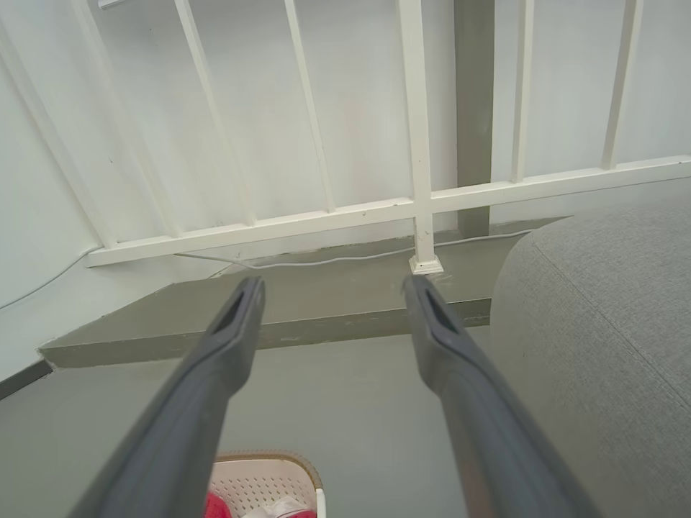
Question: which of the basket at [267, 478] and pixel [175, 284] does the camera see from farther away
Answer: pixel [175, 284]

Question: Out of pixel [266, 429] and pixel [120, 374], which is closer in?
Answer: pixel [266, 429]

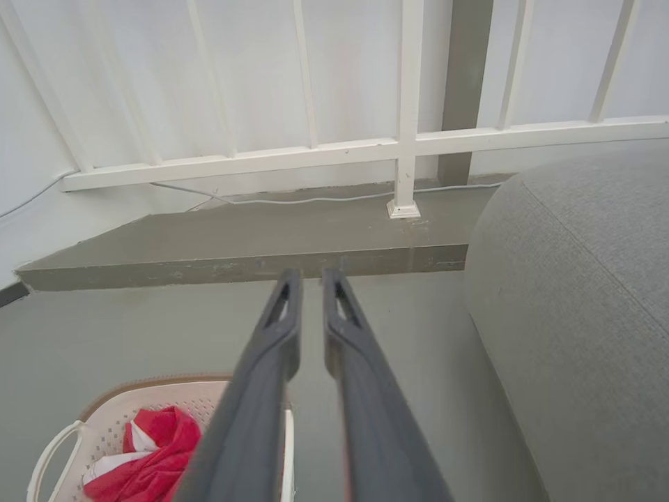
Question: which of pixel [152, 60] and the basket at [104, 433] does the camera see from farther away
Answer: pixel [152, 60]

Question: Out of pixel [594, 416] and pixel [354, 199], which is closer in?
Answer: pixel [594, 416]

